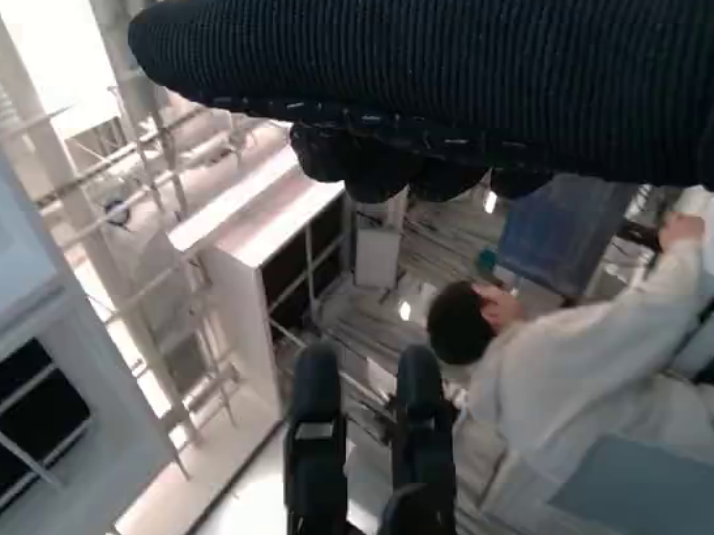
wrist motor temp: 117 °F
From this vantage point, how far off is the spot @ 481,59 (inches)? ~2.6 in.
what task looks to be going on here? A person in a light-colored top is reaching out at the right, but the exact task isn't clear.
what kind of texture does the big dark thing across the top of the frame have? fine parallel ribs
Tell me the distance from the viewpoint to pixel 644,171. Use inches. ~2.5 in.
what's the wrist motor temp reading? 117 °F
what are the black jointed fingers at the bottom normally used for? gripping and holding objects
